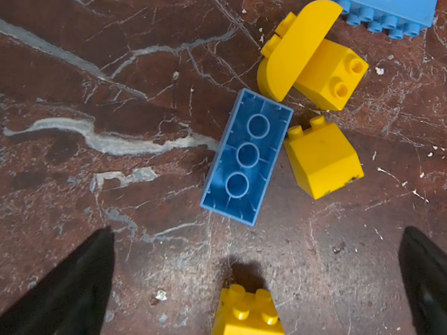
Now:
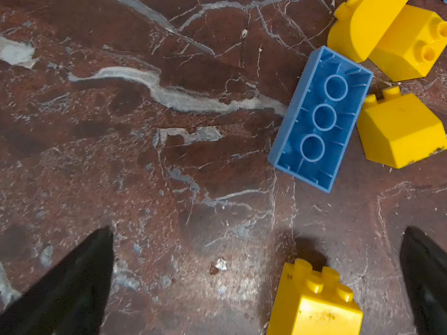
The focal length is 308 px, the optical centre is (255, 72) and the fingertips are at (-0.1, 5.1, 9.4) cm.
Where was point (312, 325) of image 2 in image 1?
out of view
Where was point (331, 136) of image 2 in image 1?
[256, 171]
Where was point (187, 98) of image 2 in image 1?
[122, 142]
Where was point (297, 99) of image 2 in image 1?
[223, 138]
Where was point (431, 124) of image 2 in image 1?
[346, 155]
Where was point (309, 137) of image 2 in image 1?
[233, 175]
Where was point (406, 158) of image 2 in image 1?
[322, 190]
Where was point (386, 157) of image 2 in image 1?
[307, 187]
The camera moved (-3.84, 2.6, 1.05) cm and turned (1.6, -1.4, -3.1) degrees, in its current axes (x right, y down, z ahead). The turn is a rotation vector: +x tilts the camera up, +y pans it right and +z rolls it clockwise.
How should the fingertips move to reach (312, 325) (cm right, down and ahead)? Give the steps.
In image 1: out of view, so can't triangulate
Depth by eye ≈ 13.9 cm
Right of the camera ≈ 2.6 cm
Down from the camera ≈ 10.7 cm
Offset = (right, down, depth) - fingertips = (2.6, 10.7, 13.9) - (-0.1, 5.1, 9.4) = (2.7, 5.6, 4.5) cm
Would the fingertips close on that exact spot? no
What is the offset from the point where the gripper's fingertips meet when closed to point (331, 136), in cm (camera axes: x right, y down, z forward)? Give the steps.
In image 1: (256, 171)
Lens distortion: small
Without the rotation = (256, 171) rotated by (-1.6, 1.4, 3.1) degrees = (258, 181)
Parallax in x = 258 - 331 = -73 px
Pixels from centre = 258 - 255 = 3 px
Depth = (focal length * move right - pixels from centre * move ahead) / parallax = (308 * (-3.84) - 3 * 1.05) / (-73) = (-1182.72 - 3.15) / (-73) = -1185.87 / (-73) = 16.2 cm
Right of the camera ≈ 4.0 cm
Down from the camera ≈ 3.1 cm
Offset = (right, down, depth) - fingertips = (4.0, 3.1, 16.2) - (-0.1, 5.1, 9.4) = (4.1, -2.0, 6.8) cm
Would the fingertips close on that exact spot? no
